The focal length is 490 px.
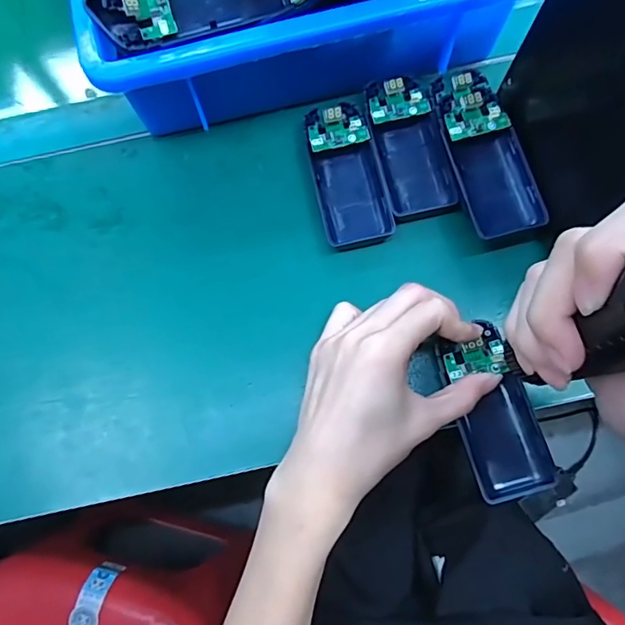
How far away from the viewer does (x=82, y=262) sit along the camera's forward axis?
34.0cm

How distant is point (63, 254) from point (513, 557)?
41.6 cm

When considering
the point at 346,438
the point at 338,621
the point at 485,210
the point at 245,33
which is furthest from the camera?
the point at 338,621

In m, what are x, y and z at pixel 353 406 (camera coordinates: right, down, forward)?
(0.021, 0.049, 0.257)

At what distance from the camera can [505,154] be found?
1.087 feet

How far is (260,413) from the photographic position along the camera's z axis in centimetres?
31.5

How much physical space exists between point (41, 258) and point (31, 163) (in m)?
0.074

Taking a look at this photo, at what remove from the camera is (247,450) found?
1.012ft

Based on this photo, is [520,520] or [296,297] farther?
[520,520]

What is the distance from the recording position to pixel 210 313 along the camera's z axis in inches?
13.12

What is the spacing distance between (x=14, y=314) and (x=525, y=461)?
0.341 m

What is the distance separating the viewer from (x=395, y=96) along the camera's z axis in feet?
1.147

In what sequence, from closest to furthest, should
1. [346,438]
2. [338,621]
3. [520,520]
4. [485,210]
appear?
[346,438] < [485,210] < [338,621] < [520,520]

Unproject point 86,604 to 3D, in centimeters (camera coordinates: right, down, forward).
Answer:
(-25.3, 32.8, 53.9)

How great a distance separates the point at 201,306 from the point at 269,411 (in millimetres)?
85

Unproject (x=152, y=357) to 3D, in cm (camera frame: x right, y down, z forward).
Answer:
(-10.7, 3.0, 32.5)

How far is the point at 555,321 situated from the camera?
18.3 centimetres

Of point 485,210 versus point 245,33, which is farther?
point 485,210

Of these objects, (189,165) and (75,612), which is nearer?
(189,165)

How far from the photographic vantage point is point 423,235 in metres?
0.345

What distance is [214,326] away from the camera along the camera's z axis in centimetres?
33.1

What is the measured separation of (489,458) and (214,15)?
0.315m

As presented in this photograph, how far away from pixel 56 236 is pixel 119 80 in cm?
11.7
